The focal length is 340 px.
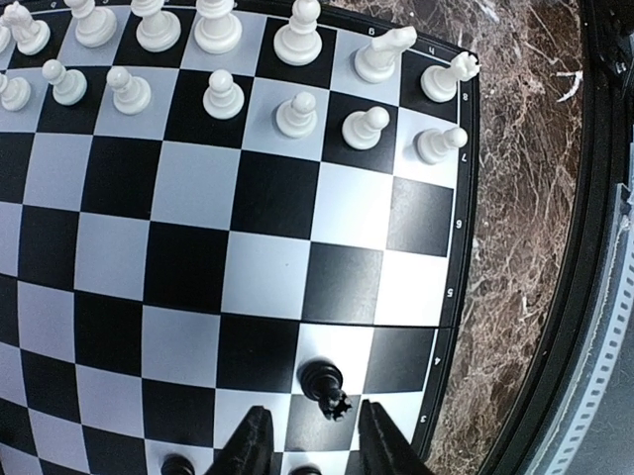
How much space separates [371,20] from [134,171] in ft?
0.409

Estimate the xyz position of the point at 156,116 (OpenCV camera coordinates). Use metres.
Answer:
(-0.060, -0.048, 0.119)

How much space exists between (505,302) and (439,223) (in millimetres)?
76

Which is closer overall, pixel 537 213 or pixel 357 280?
pixel 357 280

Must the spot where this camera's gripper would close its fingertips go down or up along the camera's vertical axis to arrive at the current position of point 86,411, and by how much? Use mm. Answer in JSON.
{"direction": "down", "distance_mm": 23}

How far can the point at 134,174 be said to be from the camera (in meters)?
0.119

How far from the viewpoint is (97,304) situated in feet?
0.384

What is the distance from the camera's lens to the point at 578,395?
0.187m

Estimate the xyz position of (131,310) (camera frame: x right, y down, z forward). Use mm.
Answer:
(-70, 28, 120)

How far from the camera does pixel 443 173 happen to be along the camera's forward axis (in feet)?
0.468

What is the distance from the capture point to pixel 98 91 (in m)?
0.114

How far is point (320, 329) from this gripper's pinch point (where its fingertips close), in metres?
0.045

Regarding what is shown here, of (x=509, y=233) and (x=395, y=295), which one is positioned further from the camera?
(x=509, y=233)

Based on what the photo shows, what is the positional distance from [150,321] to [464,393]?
0.553 feet

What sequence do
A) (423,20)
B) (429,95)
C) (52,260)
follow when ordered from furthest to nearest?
(423,20) → (429,95) → (52,260)

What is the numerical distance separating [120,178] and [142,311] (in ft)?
0.173

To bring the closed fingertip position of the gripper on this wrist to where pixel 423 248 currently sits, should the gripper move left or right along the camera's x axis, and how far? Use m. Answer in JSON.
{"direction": "right", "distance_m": 0.047}

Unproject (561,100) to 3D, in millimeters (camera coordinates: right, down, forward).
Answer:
(177, -97, 179)

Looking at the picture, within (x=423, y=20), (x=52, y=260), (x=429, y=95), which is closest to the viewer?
(x=52, y=260)

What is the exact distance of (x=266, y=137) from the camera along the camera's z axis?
0.128 meters

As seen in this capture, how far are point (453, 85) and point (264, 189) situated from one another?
95 millimetres

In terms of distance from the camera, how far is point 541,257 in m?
0.176

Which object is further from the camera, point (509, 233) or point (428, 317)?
point (509, 233)

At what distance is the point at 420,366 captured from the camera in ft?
0.471

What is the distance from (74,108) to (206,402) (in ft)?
0.445

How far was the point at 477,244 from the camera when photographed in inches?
6.52

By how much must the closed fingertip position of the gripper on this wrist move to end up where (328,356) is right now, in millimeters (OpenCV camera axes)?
(6, -5, 42)
